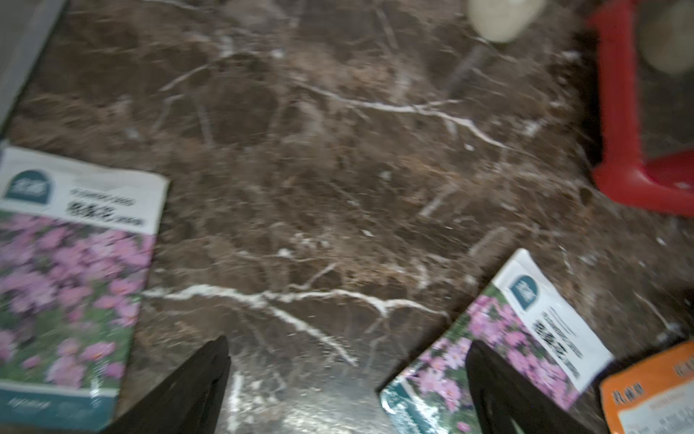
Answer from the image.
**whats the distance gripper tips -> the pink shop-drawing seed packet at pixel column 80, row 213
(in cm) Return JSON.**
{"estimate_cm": 21.3}

